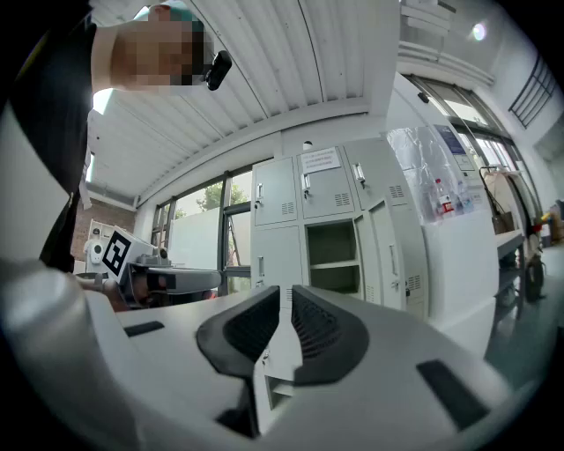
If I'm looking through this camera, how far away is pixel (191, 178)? around 2131 millimeters
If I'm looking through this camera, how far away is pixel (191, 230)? around 2142 millimeters
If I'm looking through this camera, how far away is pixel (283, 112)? around 1439 millimeters
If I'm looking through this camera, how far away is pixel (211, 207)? around 2144 millimeters
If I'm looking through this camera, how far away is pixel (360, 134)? around 1177 millimeters
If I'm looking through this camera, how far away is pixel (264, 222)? around 759 millimeters
